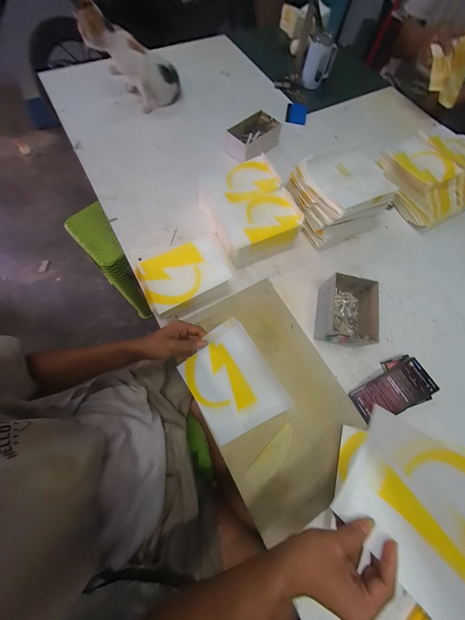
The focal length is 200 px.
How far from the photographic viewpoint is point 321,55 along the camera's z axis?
709mm

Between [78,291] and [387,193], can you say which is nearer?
[387,193]

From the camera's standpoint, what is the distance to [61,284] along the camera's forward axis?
1207mm

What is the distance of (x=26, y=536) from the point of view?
19.5cm

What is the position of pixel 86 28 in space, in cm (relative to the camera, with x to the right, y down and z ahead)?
(-41.3, -79.8, 57.6)

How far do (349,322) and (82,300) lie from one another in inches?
53.20

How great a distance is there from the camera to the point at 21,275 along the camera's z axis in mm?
1204

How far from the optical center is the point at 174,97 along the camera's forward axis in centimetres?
70.5

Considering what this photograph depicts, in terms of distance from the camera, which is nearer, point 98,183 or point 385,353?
point 385,353

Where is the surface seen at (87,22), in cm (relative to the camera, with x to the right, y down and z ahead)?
(-39.8, -79.0, 55.8)

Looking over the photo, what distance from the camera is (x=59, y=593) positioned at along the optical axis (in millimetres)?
213

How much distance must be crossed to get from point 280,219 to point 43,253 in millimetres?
1501

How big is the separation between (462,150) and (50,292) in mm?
1843

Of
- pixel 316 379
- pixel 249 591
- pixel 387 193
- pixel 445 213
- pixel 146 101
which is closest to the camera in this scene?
pixel 249 591

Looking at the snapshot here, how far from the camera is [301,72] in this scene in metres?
0.77

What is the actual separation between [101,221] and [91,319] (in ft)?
2.00

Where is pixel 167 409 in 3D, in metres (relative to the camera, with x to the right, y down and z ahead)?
(-0.159, 0.243, 0.497)

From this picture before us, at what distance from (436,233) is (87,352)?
3.077 ft

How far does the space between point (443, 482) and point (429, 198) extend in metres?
0.64

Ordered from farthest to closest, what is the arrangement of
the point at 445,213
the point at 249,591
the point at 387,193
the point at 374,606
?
the point at 445,213
the point at 387,193
the point at 249,591
the point at 374,606

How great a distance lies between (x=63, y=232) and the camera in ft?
4.09

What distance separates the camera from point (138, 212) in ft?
1.90

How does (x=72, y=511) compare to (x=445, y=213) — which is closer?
(x=72, y=511)
